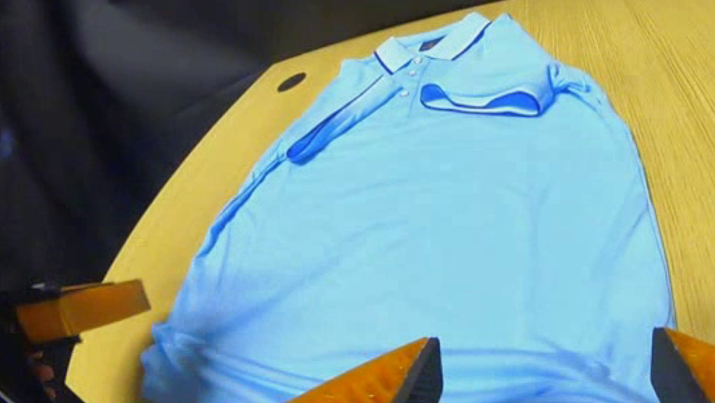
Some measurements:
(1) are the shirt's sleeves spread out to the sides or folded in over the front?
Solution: the sleeves are folded in over the front of the shirt.
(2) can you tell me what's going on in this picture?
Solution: a light blue polo shirt is laid out on a yellowish wood-grain table with its sleeves folded in, and orange and black gripper parts show along the bottom edge.
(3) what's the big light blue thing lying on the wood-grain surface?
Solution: it's a short-sleeved polo shirt.
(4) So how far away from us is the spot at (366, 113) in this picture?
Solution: 18.0 in.
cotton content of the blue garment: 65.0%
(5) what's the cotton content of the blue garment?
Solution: the blue garment's cotton content is 65.0%.
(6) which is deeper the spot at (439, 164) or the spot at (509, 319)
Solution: The spot at (439, 164).
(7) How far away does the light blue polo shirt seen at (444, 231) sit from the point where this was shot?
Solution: 11.2 in.
